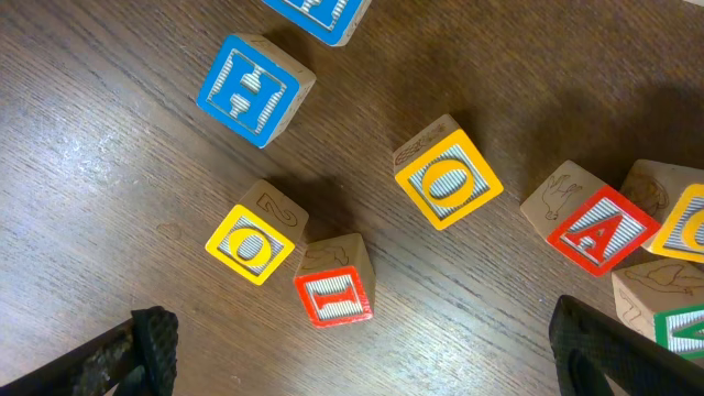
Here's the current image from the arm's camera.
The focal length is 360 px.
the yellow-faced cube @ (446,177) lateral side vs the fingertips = Right.
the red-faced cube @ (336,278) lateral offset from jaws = 0.006 metres left.
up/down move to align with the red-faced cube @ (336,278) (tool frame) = 0.028 metres down.
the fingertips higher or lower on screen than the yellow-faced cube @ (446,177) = Lower.
